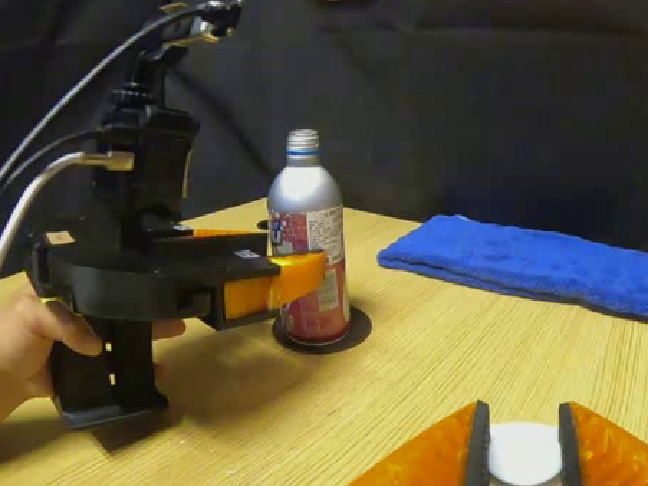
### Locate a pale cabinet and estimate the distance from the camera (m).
I can't answer that: there isn't a pale cabinet in the photo.

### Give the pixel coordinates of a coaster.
357,337

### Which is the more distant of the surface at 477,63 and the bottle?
I'd go with the surface at 477,63.

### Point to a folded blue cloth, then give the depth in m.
536,266, 0.506 m

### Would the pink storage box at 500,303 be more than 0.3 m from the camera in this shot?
I'd need a view that shows the pink storage box, and this one doesn't.

